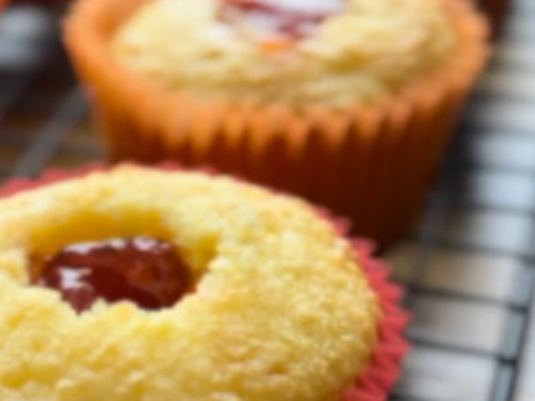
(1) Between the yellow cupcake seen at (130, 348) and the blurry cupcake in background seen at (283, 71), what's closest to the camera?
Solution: The yellow cupcake
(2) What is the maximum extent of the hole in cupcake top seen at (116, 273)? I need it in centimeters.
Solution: About 2.1 cm
